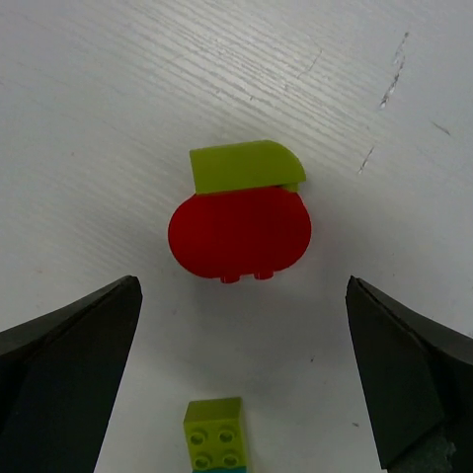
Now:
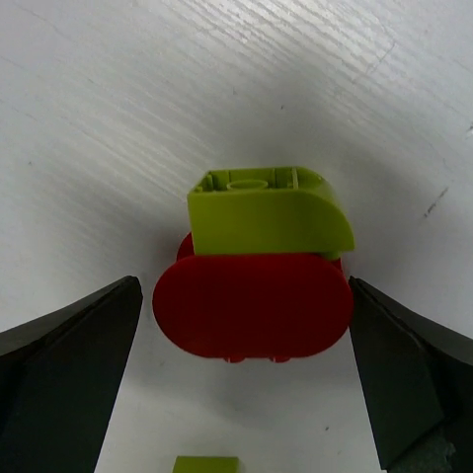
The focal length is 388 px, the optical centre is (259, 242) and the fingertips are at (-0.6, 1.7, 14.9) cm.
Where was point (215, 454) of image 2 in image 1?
[222, 396]
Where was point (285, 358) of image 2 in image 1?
[270, 274]
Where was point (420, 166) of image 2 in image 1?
[351, 133]
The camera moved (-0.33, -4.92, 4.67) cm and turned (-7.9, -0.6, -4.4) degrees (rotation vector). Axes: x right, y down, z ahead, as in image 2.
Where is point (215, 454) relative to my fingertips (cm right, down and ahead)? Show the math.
Same point in image 1: (222, 396)
Lens distortion: small
Corrected for the turn = (222, 396) rotated by (7.9, 0.6, 4.4) degrees = (218, 334)
Parallax in y = 334 − 454 = -120 px
Pixels from centre = 334 − 242 = 92 px
Depth = (focal length × move down − pixels from centre × move ahead) / parallax = (388 × (-4.92) − 92 × 4.67) / (-120) = (-1908.96 − 429.64) / (-120) = -2338.6 / (-120) = 19.5 cm
Right of the camera = (x − centre x) × depth / focal length = (215 − 259) × 19.5 / 388 = -2.2 cm
Down from the camera = (y − centre y) × depth / focal length = (454 − 242) × 19.5 / 388 = 10.7 cm
Offset = (right, down, depth) − fingertips = (-2.2, 10.7, 19.5) − (-0.6, 1.7, 14.9) = (-1.6, 9.0, 4.6) cm
Between the fingers? no
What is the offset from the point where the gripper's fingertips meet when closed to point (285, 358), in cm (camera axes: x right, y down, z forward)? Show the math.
Same point in image 1: (270, 274)
Lens distortion: small
Corrected for the turn = (270, 274) rotated by (7.9, 0.6, 4.4) degrees = (274, 221)
Parallax in y = 221 − 358 = -137 px
Pixels from centre = 221 − 242 = -21 px
Depth = (focal length × move down − pixels from centre × move ahead) / parallax = (388 × (-4.92) − (-21) × 4.67) / (-137) = (-1908.96 − (-98.07)) / (-137) = -1810.89 / (-137) = 13.2 cm
Right of the camera = (x − centre x) × depth / focal length = (285 − 259) × 13.2 / 388 = 0.9 cm
Down from the camera = (y − centre y) × depth / focal length = (358 − 242) × 13.2 / 388 = 3.9 cm
Offset = (right, down, depth) − fingertips = (0.9, 3.9, 13.2) − (-0.6, 1.7, 14.9) = (1.5, 2.2, -1.7) cm
Between the fingers? maybe
